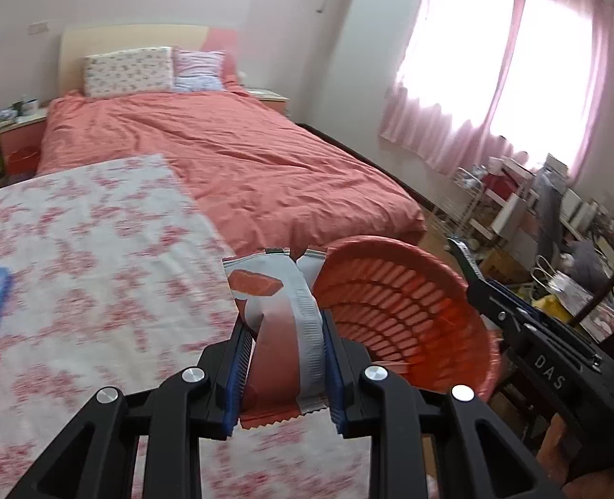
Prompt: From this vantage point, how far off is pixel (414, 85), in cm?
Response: 212.1 cm.

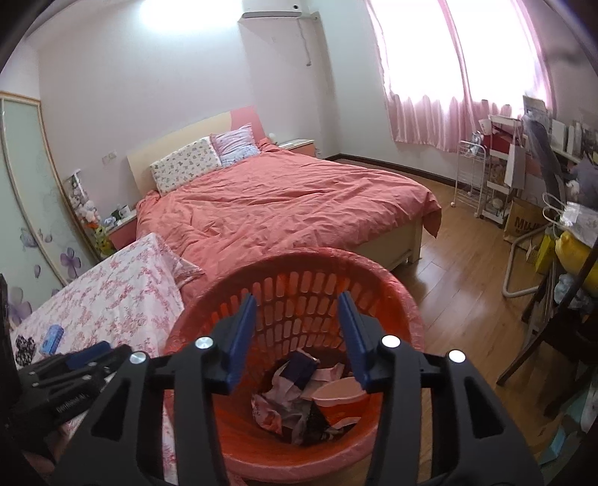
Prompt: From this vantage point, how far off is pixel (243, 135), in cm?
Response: 219.3 cm.

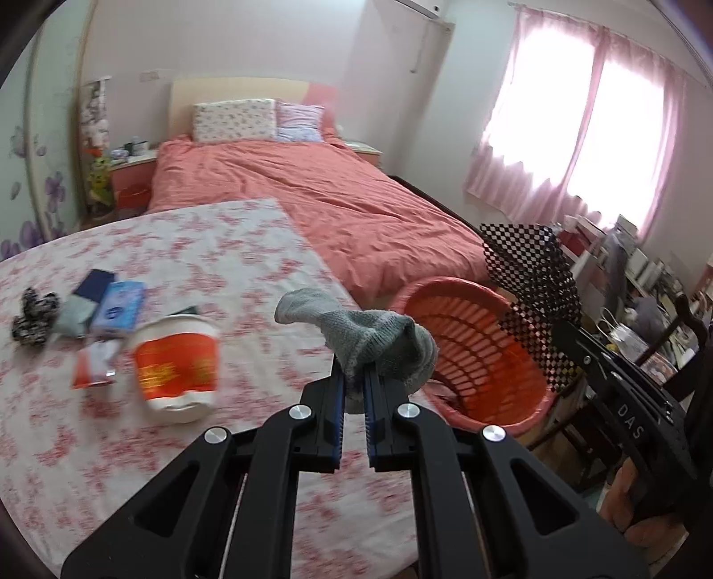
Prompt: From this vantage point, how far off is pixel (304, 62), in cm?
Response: 178.8 cm.

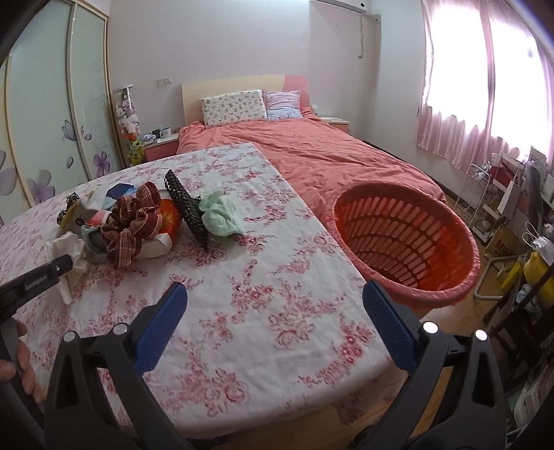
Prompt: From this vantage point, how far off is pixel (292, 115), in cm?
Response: 213.9 cm.

